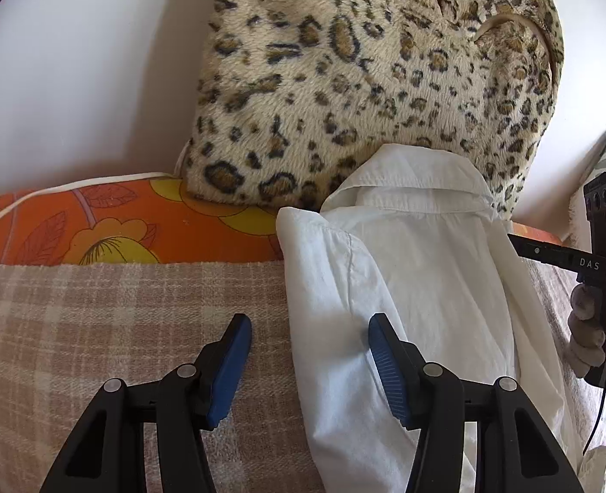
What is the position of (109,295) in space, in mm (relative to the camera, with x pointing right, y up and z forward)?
(-100, -25, 110)

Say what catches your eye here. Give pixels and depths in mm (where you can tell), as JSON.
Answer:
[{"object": "pink checked blanket", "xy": [101, 309], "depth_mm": 103}, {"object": "orange floral mattress", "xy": [114, 227], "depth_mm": 139}, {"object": "leopard-print cushion", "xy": [360, 80], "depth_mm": 146}, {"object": "white wall", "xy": [79, 71]}]

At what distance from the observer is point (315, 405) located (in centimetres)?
9.3

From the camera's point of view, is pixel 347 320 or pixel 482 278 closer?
pixel 347 320

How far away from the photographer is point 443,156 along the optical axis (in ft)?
0.574

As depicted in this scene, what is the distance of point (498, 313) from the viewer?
14.5cm

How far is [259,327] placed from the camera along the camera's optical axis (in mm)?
123

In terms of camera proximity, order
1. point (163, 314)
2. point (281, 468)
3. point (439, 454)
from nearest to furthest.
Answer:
point (439, 454) < point (281, 468) < point (163, 314)

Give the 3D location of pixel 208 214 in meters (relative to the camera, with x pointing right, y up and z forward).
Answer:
(-0.062, 0.021, 0.167)

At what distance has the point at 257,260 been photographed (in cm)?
15.2

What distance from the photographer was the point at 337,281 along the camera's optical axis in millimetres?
126

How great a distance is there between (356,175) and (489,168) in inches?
6.06

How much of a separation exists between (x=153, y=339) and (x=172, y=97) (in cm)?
20.1

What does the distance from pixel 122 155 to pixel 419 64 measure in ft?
0.908

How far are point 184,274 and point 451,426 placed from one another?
0.134 metres

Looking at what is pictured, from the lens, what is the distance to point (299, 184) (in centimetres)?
17.3

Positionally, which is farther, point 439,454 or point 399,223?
point 399,223

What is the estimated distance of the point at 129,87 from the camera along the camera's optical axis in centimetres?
16.9
